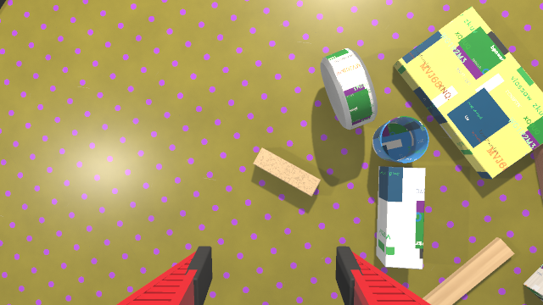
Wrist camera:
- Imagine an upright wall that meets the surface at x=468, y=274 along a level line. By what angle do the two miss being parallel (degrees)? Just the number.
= 90
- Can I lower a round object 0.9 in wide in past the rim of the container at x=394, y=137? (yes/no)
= Yes.
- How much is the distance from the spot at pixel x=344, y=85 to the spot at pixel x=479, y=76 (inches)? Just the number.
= 6.7
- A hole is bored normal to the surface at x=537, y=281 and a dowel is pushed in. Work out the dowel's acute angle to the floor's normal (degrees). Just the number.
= 90
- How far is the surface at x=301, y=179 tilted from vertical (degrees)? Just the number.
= 90
